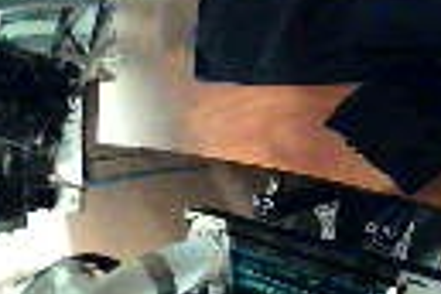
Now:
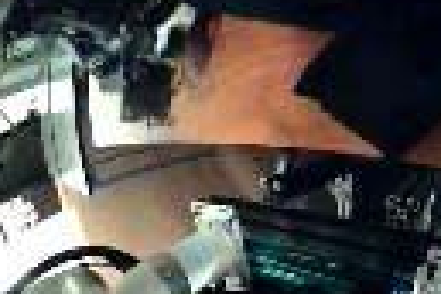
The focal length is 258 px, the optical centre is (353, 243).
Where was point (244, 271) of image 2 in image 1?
[227, 281]
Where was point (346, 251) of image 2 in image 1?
[325, 269]
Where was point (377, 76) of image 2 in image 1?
[366, 118]
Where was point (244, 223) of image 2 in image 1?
[232, 236]
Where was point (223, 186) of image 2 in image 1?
[215, 199]
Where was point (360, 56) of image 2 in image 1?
[353, 99]
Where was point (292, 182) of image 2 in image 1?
[281, 203]
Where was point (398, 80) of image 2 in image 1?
[383, 123]
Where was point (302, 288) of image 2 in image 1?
out of view
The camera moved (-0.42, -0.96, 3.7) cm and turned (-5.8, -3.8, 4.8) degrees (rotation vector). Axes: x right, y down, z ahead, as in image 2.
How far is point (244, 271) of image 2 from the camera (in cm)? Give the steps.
In image 1: (227, 281)
Lens distortion: too large to triangulate
Estimated depth ~ 50.3 cm
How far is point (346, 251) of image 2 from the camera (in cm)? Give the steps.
In image 1: (325, 269)
Lens distortion: small
Without the rotation = (325, 269) rotated by (5.8, 3.8, -4.8) degrees = (343, 244)
Shift in y = 244 - 251 = -7 px, too small to triangulate
Estimated depth ~ 39.2 cm
